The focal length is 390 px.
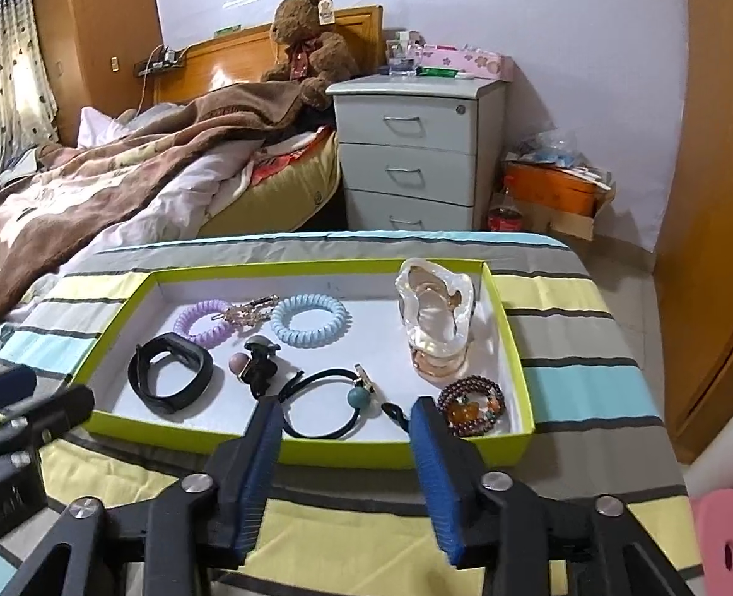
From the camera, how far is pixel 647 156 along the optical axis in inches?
38.67

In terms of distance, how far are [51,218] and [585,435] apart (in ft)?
3.258

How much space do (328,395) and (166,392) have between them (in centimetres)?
11.2

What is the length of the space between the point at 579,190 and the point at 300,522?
114.0 cm

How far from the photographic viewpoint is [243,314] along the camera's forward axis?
0.288 m

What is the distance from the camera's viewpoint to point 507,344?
21.7 cm

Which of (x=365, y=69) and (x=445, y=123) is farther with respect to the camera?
(x=365, y=69)

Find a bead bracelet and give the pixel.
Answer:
(472, 401)

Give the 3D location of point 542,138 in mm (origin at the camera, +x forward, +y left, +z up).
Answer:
(1067, -562, 505)

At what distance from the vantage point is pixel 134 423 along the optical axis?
0.181 meters

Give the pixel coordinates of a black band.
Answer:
[169,373]

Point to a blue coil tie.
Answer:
(310, 319)

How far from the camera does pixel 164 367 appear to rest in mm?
251

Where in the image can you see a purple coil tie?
(200, 322)

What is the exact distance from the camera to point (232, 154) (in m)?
0.865

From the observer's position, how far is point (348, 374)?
23.4 cm

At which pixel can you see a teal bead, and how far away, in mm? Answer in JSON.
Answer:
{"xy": [359, 398], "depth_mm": 214}

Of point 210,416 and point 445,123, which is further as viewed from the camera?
point 445,123

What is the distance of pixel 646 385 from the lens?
212 millimetres

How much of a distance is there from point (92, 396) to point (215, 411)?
0.089 metres

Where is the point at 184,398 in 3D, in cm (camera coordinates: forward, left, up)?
(21.8, 11.3, -6.3)

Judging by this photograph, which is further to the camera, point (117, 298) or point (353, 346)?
point (117, 298)

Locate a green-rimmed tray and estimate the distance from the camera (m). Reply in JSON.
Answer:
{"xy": [308, 451], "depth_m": 0.177}
